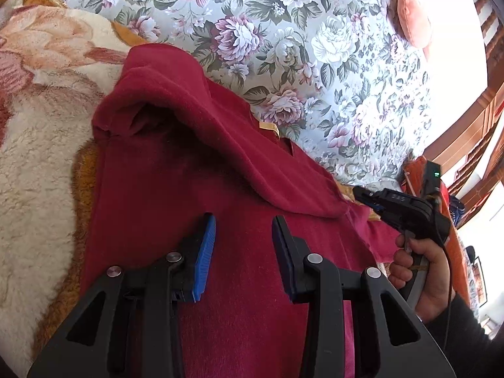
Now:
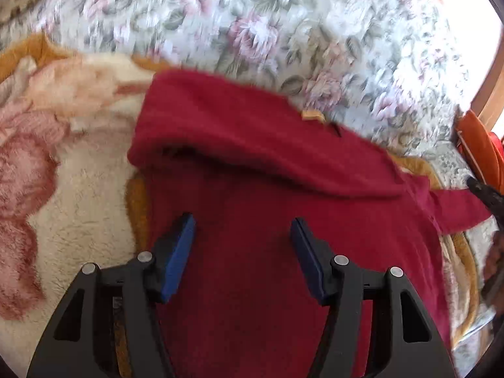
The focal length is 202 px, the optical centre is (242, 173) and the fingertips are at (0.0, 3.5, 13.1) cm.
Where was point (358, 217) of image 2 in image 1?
[297, 232]
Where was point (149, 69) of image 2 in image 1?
[125, 41]
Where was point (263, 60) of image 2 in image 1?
[236, 63]
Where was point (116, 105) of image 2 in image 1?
[83, 68]
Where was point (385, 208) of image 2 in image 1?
[324, 228]
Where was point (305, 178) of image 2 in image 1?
[260, 183]
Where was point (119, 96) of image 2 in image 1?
[90, 59]
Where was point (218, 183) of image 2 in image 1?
[175, 172]
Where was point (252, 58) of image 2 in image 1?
[226, 59]
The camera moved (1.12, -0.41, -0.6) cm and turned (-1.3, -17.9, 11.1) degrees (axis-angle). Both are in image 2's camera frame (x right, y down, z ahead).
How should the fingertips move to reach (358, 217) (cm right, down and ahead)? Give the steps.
Same point in image 1: (297, 232)
Lens distortion: too large to triangulate
Estimated depth ≈ 15.6 cm
Right of the camera ≈ 10.3 cm
Down from the camera ≈ 4.0 cm
From the fingertips = (right, down, depth) - fingertips = (10.3, 4.0, 15.6) - (0.0, 3.5, 13.1) = (10.3, 0.5, 2.5) cm
If I closed now, would that point be between the fingertips? no
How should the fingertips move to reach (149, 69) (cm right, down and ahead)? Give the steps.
Same point in image 1: (125, 41)
Lens distortion: too large to triangulate
Estimated depth ≈ 23.8 cm
Right of the camera ≈ -13.3 cm
Down from the camera ≈ -14.9 cm
From the fingertips = (right, down, depth) - fingertips = (-13.3, -14.9, 23.8) - (0.0, 3.5, 13.1) = (-13.3, -18.4, 10.7) cm
If I closed now, would that point be between the fingertips? no
